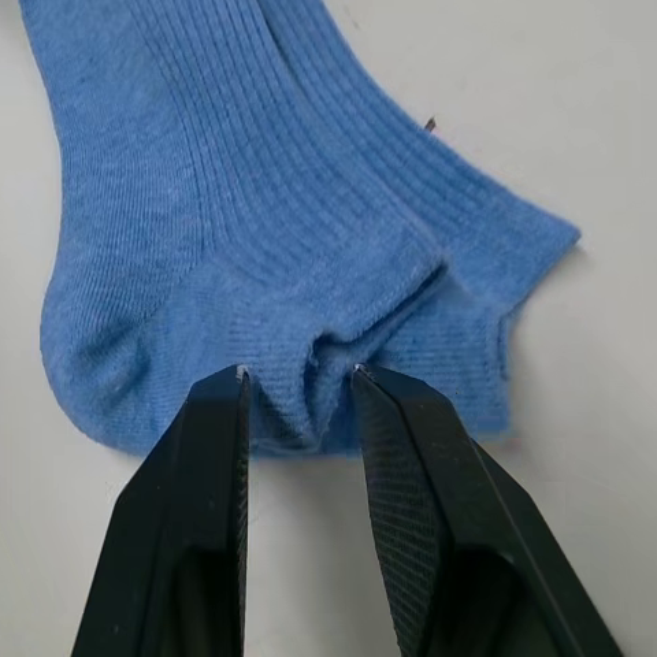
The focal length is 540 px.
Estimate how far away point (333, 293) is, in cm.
11.3
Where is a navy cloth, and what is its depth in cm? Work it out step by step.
Pixel: (263, 219)
Opposite edges: (60, 227), (572, 227)
Apparent size = 572 - 60 = 512 px
Physical size ≈ 12.8 cm
Depth = focal length · physical size / apparent size = 540 · 12.8 / 512 = 13.5 cm
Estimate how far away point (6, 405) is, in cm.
14.7
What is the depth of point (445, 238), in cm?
12.0
